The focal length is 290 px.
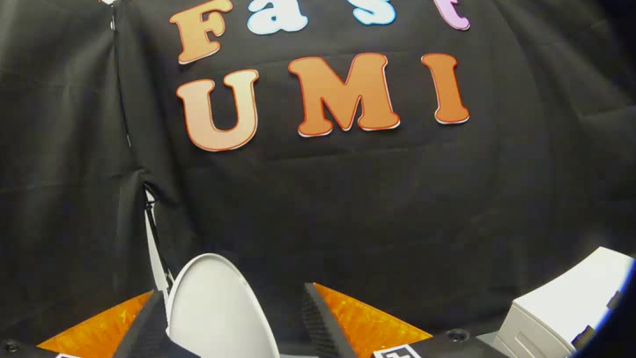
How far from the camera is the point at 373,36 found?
1.006 m

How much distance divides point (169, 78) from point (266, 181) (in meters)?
0.651

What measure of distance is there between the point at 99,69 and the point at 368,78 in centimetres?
110.7

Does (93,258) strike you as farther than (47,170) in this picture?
Yes

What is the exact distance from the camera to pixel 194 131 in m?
1.042

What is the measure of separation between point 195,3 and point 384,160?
3.681ft

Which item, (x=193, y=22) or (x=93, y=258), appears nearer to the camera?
(x=93, y=258)

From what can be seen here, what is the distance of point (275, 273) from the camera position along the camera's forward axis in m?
1.093

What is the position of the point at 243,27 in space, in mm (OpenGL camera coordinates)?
(-258, 711, -1003)

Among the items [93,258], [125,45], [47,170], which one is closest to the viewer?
[47,170]

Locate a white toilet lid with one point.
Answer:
(220,338)

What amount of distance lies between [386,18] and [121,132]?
1.248 m

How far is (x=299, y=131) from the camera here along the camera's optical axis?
102.7 centimetres

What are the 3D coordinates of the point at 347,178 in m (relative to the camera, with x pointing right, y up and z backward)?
(0.108, 0.002, -1.041)

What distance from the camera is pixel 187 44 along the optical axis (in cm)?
100.9

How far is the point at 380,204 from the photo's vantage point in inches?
41.43

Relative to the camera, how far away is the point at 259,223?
3.493 feet

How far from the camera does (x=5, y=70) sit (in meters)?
0.409

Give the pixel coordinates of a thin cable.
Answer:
[150, 219]

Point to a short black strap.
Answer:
[182, 357]
